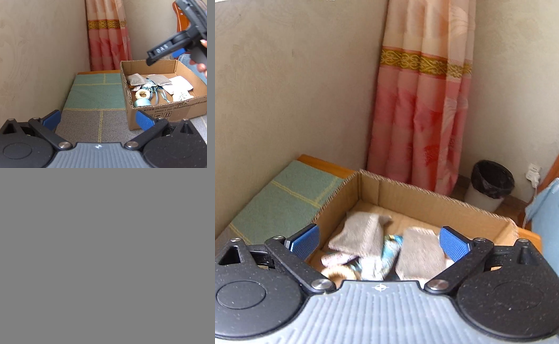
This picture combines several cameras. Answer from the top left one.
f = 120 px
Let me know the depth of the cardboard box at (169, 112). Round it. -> 22cm
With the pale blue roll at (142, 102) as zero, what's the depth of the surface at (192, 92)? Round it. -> 6cm
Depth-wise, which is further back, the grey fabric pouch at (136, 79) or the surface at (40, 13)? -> the grey fabric pouch at (136, 79)
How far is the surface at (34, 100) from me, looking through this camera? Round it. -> 21cm
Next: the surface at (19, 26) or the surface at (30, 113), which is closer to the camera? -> the surface at (19, 26)
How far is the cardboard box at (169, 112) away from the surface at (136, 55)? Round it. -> 112cm
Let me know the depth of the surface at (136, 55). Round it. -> 124cm
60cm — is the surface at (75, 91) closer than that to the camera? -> yes
